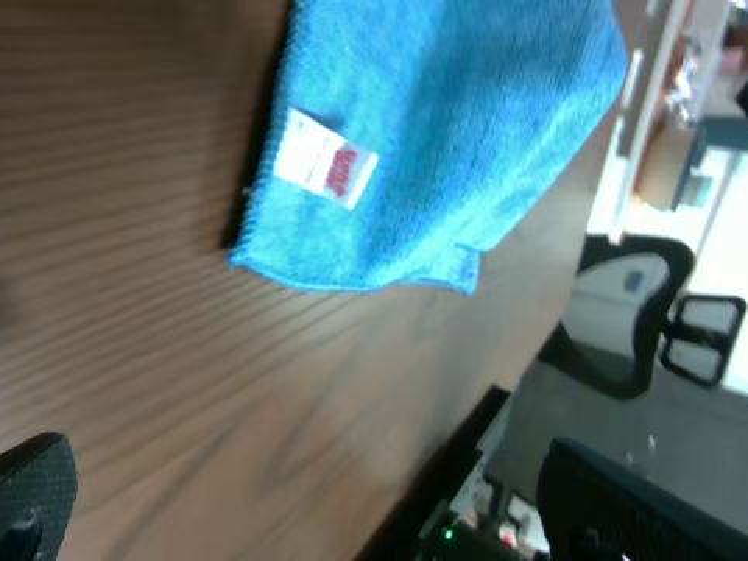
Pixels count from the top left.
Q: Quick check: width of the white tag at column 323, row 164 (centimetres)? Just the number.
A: 2.0
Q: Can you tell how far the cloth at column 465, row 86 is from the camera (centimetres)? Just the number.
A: 21.1
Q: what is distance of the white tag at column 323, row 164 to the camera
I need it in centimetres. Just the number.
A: 16.8
